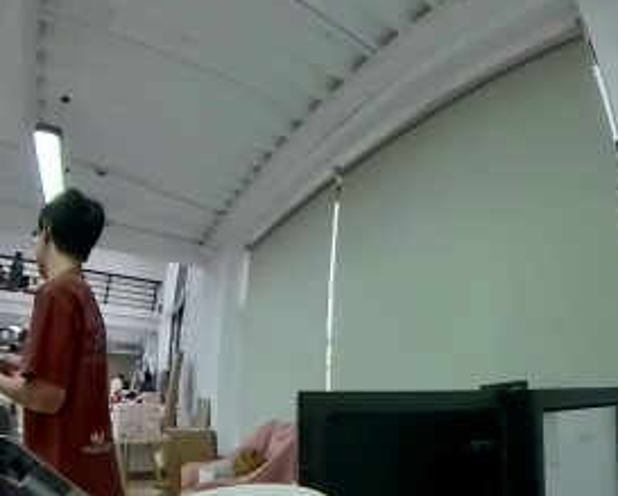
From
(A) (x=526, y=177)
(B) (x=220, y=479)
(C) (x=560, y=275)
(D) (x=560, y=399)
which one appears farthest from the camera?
(B) (x=220, y=479)

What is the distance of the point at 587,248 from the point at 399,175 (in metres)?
1.231

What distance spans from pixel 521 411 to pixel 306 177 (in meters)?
2.664

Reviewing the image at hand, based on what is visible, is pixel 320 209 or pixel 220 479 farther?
pixel 320 209

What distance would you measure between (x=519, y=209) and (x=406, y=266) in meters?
0.645

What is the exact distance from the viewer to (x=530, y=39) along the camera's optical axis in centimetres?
135.1

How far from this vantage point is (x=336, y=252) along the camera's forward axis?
2348 mm

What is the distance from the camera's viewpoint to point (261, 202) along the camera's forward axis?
3.452m

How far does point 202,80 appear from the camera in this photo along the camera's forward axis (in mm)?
2554

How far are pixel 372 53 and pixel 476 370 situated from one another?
6.502 ft

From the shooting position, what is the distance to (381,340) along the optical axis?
1678mm

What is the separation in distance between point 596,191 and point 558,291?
0.387 meters

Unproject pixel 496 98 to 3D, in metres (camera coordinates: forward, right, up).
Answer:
(1.511, 0.829, 0.782)

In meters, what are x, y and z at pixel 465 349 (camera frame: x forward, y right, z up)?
(1.198, 0.593, -0.386)

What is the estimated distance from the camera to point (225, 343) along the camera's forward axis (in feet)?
12.257

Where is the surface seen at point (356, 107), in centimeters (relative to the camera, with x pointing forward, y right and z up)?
(230.3, 26.1, 91.8)

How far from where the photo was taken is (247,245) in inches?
162.39

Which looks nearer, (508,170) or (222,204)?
(508,170)

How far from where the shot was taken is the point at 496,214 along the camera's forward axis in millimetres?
1278

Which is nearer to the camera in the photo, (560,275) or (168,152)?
(560,275)

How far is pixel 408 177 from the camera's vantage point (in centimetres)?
190.2

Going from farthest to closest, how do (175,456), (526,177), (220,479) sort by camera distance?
(175,456), (220,479), (526,177)

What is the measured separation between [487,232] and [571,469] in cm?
104.5
